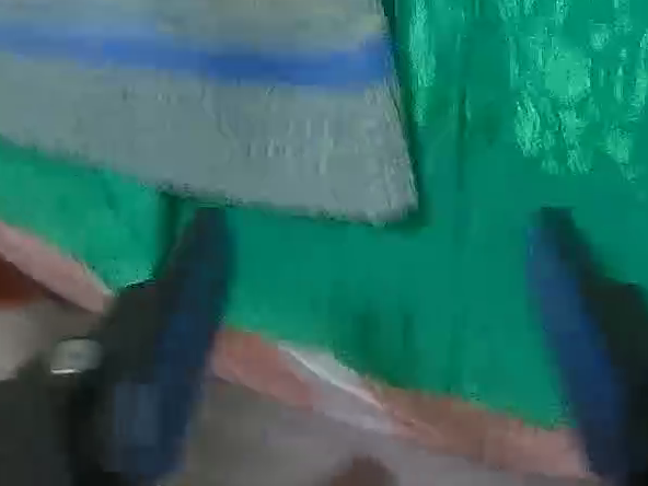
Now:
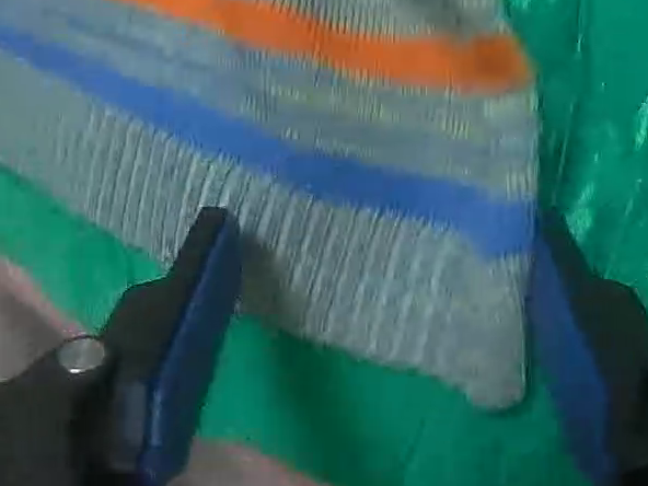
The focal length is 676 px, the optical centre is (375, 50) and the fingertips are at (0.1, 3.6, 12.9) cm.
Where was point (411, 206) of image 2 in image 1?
[296, 75]
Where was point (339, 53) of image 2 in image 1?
out of view
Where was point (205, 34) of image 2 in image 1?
out of view
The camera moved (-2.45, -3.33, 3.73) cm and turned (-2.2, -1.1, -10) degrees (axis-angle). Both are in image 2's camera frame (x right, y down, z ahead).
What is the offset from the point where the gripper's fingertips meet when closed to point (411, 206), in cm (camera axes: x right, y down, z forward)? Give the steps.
Same point in image 1: (296, 75)
Lens distortion: small
Corrected for the turn = (296, 75) rotated by (2.2, 1.1, 10) degrees = (308, 36)
Disparity in y = 36 - 206 = -170 px
Pixels from centre = 36 - 50 = -14 px
Depth = (focal length * move down - pixels from centre * move ahead) / disparity = (676 * (-3.33) - (-14) * 3.73) / (-170) = (-2251.08 - (-52.22)) / (-170) = -2198.86 / (-170) = 12.9 cm
Right of the camera = (x - centre x) * depth / focal length = (411 - 375) * 12.9 / 676 = 0.7 cm
Down from the camera = (y - centre y) * depth / focal length = (206 - 50) * 12.9 / 676 = 3.0 cm
Offset = (right, down, depth) - fingertips = (0.7, 3.0, 12.9) - (0.1, 3.6, 12.9) = (0.6, -0.6, 0.0) cm
Between the fingers? yes
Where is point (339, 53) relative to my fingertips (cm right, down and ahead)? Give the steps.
Same point in image 1: out of view, so can't triangulate
Estimated depth: about 13.2 cm
Right of the camera = (x - centre x) * depth / focal length = (339 - 375) * 13.2 / 676 = -0.7 cm
Down from the camera = (y - centre y) * depth / focal length = (53 - 50) * 13.2 / 676 = 0.1 cm
Offset = (right, down, depth) - fingertips = (-0.7, 0.1, 13.2) - (0.1, 3.6, 12.9) = (-0.8, -3.5, 0.3) cm
Between the fingers? no
